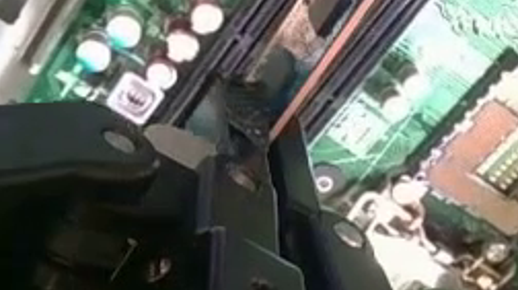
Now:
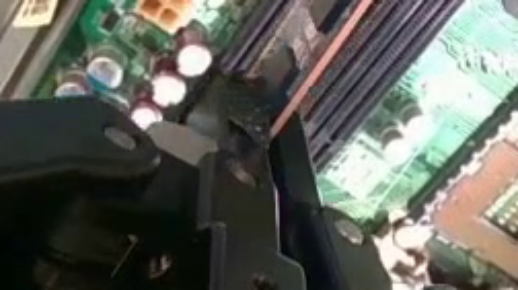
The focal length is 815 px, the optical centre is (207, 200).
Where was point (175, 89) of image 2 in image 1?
[189, 46]
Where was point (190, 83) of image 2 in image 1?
[202, 40]
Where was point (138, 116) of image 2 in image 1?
[153, 73]
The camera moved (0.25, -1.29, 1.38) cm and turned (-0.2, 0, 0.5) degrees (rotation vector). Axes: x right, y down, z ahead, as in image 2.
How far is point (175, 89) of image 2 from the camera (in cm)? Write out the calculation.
Match in image 1: (189, 46)
Lens distortion: small
With the camera's turn undone = (189, 46) rotated by (0.2, 0, -0.5) degrees = (188, 43)
Shift in y = 43 − 89 = -46 px
Pixels from centre = 43 − 200 = -157 px
Depth = (focal length × move down − pixels from centre × move ahead) / shift = (815 × (-1.29) − (-157) × 1.38) / (-46) = (-1051.35 − (-216.66)) / (-46) = -834.69 / (-46) = 18.1 cm
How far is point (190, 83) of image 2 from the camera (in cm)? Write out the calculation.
Match in image 1: (202, 40)
Lens distortion: small
With the camera's turn undone = (202, 40) rotated by (0.2, 0, -0.5) degrees = (201, 37)
Shift in y = 37 − 83 = -46 px
Pixels from centre = 37 − 200 = -163 px
Depth = (focal length × move down − pixels from centre × move ahead) / shift = (815 × (-1.29) − (-163) × 1.38) / (-46) = (-1051.35 − (-224.94)) / (-46) = -826.41 / (-46) = 18.0 cm
